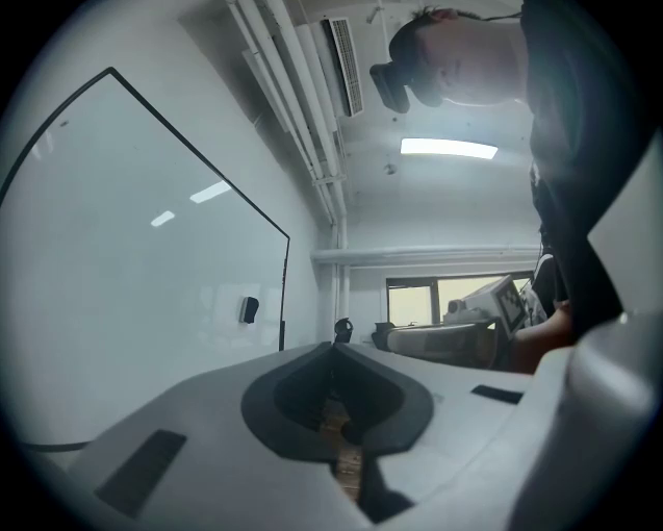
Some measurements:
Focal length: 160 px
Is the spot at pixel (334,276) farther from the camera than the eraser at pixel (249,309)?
yep
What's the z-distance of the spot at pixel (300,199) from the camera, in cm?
203.4
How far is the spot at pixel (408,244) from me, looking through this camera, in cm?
247.1
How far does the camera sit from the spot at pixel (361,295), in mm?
2525
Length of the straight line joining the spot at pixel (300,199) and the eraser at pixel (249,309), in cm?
177.8
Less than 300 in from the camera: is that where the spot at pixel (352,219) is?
yep
